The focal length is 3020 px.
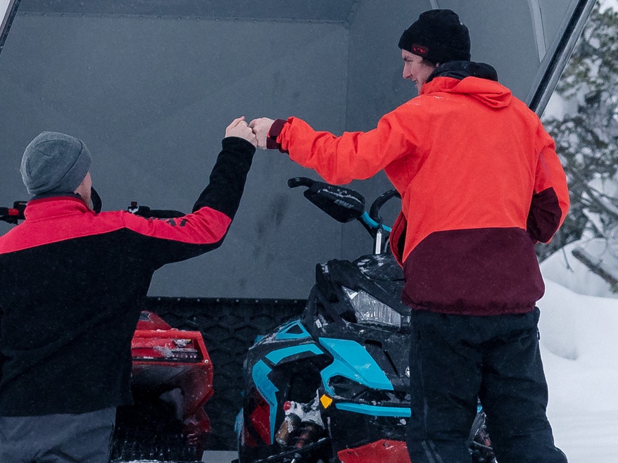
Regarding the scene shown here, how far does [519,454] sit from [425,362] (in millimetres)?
390

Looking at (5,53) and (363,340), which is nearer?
(363,340)

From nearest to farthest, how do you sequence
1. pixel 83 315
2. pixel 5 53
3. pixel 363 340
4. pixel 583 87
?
pixel 83 315 → pixel 363 340 → pixel 5 53 → pixel 583 87

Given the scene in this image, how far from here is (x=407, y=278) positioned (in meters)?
8.68

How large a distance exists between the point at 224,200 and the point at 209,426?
9.62 ft

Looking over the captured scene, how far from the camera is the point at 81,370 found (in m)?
8.15

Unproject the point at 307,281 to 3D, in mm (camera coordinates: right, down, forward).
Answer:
(-5, 228, 13710)

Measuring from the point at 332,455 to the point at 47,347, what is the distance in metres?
1.88

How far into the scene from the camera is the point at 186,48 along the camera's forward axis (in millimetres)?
13360

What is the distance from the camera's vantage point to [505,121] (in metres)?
8.68

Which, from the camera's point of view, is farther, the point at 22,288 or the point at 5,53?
the point at 5,53

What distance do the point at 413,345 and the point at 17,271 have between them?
1193 mm

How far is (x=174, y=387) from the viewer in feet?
35.5

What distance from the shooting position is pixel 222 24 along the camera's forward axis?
1340 centimetres

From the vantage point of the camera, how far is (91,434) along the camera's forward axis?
26.6ft

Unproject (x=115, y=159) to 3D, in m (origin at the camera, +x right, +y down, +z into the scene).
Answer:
(-0.86, -0.32, 13.47)

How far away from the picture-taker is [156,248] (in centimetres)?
840

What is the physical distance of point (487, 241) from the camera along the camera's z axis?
8506mm

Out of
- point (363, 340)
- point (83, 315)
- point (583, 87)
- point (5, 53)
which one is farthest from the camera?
point (583, 87)

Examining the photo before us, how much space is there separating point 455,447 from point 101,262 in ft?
3.71

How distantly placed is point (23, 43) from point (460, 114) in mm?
4738

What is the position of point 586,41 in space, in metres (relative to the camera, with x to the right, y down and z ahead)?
(2.40, -1.64, 26.16)

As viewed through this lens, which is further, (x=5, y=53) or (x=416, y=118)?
(x=5, y=53)
